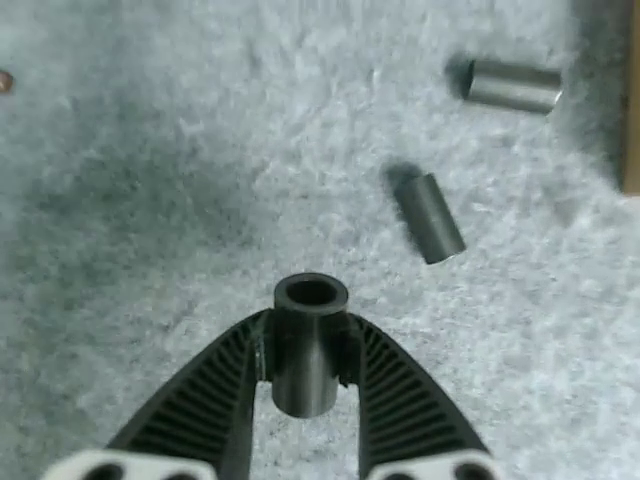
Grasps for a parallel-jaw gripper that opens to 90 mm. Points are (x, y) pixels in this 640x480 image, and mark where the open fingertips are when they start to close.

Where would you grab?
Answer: [[384, 238], [471, 200]]

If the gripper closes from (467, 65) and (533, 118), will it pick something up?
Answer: No

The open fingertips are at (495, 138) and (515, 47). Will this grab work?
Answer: Yes

